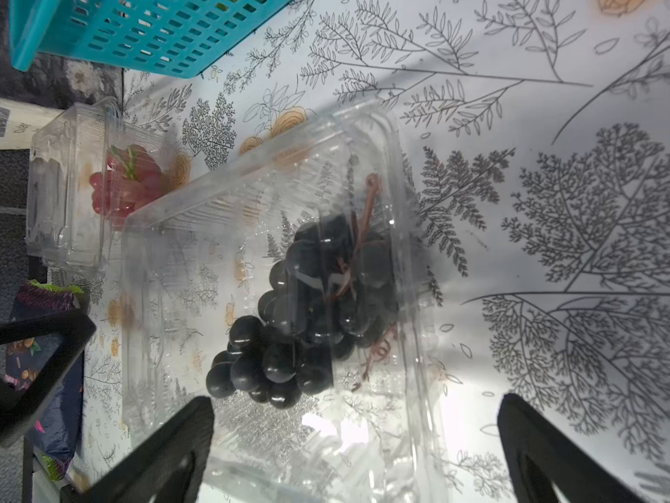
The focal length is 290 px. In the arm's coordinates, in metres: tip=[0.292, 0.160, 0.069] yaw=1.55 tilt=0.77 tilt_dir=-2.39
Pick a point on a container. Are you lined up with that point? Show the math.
Container: pixel (346, 446)
Going straight down, the gripper lands at: (420, 362)
Gap right in the picture: about -0.045 m
Gap up in the picture: about -0.053 m
Picture right, in the arm's axes = (cos(yaw), sin(yaw)) = (cos(1.55), sin(1.55)) = (0.021, 1.000)
Picture up, in the arm's axes = (-sin(yaw), cos(yaw)) = (-1.000, 0.021)
Move = gap right * picture right + gap up * picture up = -0.045 * (0.021, 1.000) + (-0.053) * (-1.000, 0.021) = (0.052, -0.046) m
Target = tip + move = (0.292, 0.160) + (0.052, -0.046) = (0.344, 0.114) m
Distance to move = sqrt(0.052^2 + (-0.046)^2) = 0.069 m
Lined up (within 0.02 m)? 0.069 >= 0.02, so no
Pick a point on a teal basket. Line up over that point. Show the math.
Teal basket: pixel (161, 28)
Going straight down, the gripper lands at: (420, 362)
Gap right in the picture: about -0.160 m
Gap up in the picture: about 0.193 m
Picture right, in the arm's axes = (cos(yaw), sin(yaw)) = (cos(1.55), sin(1.55)) = (0.021, 1.000)
Picture up, in the arm's axes = (-sin(yaw), cos(yaw)) = (-1.000, 0.021)
Move = gap right * picture right + gap up * picture up = -0.160 * (0.021, 1.000) + 0.193 * (-1.000, 0.021) = (-0.196, -0.156) m
Target = tip + move = (0.292, 0.160) + (-0.196, -0.156) = (0.096, 0.004) m
Distance to move = sqrt((-0.196)^2 + (-0.156)^2) = 0.251 m
Lined up already (within 0.02 m)? 0.251 >= 0.02, so no
